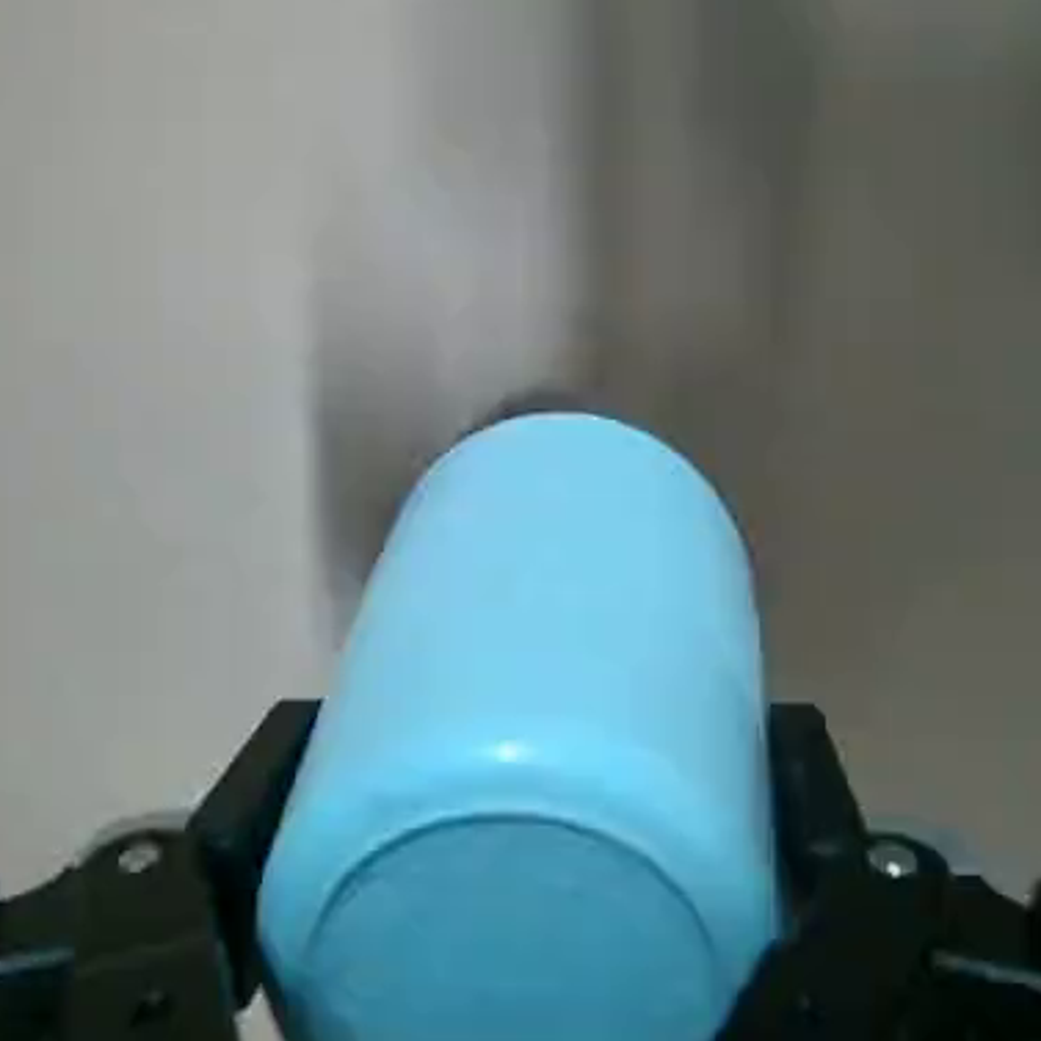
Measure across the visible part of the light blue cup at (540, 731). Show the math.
Actual size ~ 5.2 cm
Opposite edges: (316, 731), (760, 731)
Size in pixels = 760 - 316 = 444 px
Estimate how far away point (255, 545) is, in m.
0.209
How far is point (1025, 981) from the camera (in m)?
0.095
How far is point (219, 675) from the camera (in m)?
0.214
